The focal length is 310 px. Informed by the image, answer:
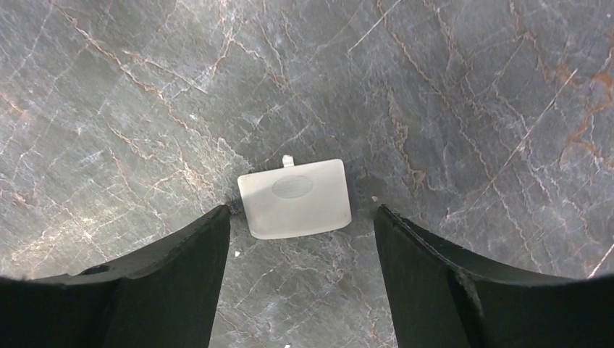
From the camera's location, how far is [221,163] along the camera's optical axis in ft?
0.47

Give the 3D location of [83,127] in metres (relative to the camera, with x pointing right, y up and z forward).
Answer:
(-0.099, 0.021, 0.138)

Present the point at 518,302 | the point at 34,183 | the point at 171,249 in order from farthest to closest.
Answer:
1. the point at 34,183
2. the point at 171,249
3. the point at 518,302

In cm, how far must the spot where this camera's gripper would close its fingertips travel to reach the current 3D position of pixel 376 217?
3.6

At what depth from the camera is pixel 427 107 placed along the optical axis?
0.13 m

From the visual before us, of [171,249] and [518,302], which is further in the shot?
[171,249]

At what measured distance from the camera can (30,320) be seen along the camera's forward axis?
0.150 ft

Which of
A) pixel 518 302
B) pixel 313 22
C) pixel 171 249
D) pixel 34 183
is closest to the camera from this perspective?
pixel 518 302

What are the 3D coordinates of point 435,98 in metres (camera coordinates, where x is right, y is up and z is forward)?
(0.055, 0.032, 0.132)

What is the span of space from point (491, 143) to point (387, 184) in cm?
4.9

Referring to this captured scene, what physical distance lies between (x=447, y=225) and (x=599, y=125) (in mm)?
76

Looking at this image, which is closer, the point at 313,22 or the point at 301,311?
the point at 313,22

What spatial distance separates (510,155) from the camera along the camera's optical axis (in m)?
0.14

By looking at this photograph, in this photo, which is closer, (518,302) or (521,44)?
(518,302)

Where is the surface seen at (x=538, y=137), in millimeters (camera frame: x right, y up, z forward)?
(103, 17, 138)

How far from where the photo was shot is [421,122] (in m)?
0.14

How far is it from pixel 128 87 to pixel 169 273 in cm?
8.8

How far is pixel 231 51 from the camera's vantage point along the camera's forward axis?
125 mm

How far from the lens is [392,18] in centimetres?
12.1

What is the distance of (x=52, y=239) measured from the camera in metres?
0.16

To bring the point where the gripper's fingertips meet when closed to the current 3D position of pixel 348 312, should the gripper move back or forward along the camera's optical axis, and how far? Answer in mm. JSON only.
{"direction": "forward", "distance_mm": 28}

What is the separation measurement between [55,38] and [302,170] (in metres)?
0.11

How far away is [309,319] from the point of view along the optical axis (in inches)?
7.07

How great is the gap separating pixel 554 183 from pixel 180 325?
169mm

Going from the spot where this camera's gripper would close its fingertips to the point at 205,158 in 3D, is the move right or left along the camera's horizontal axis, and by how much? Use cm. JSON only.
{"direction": "left", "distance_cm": 4.4}

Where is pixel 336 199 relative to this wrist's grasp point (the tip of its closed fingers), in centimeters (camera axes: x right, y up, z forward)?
(1.6, 0.5, 0.0)

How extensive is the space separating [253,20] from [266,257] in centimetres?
11.1
